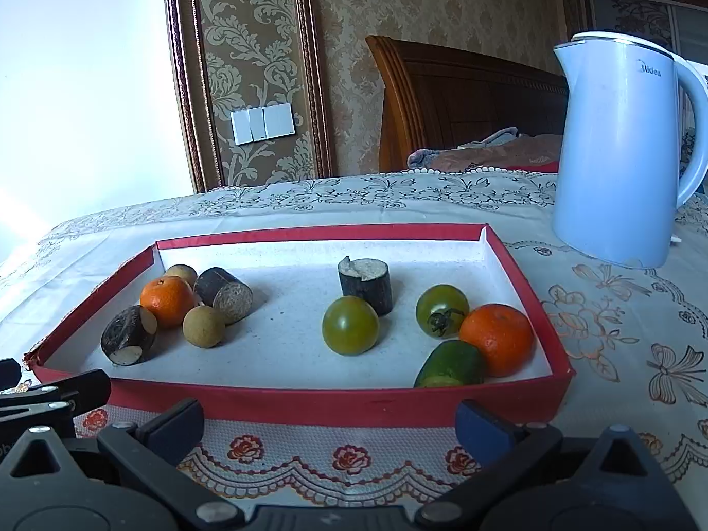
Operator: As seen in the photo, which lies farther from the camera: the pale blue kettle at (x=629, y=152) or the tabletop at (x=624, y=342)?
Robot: The pale blue kettle.
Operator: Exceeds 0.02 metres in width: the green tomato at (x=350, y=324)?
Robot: Yes.
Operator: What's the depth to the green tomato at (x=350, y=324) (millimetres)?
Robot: 213 millimetres.
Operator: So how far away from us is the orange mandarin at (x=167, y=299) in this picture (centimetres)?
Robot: 26.0 centimetres.
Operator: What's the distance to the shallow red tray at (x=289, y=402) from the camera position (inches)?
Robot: 6.7 inches.
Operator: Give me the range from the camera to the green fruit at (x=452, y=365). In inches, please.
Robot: 6.5 inches.
